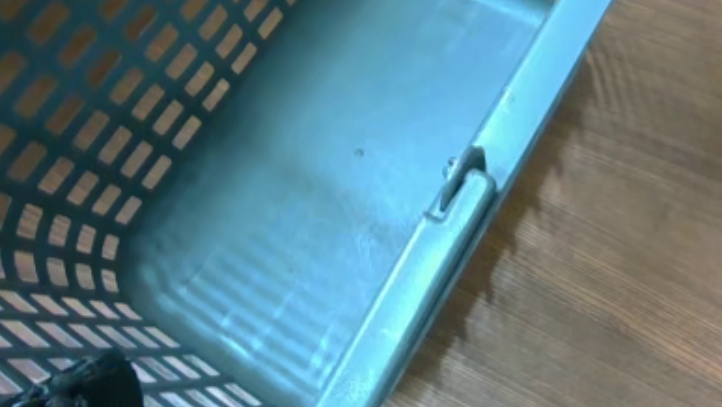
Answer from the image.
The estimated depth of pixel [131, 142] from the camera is 44.7 cm.
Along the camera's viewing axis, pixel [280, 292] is 45.8 cm out.
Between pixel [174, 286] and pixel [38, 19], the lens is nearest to pixel [38, 19].
